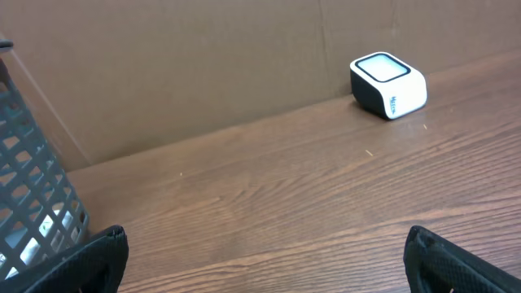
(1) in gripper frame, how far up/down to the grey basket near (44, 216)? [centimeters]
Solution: 12.4 cm down
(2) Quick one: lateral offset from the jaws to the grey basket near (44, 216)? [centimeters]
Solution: 24.2 cm left
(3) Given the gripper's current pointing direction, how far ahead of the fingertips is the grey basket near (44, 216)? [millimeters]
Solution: around 156 mm
